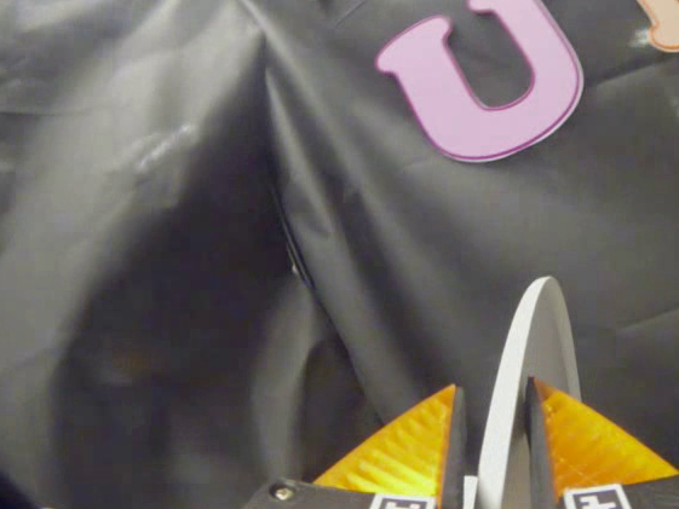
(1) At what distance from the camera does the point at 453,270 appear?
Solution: 57.6 cm.
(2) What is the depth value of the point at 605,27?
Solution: 38.3 cm.
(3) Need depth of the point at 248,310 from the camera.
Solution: 50.9 cm.
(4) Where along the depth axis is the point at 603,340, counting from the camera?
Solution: 44.2 cm.
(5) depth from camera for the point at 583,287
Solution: 45.6 cm.
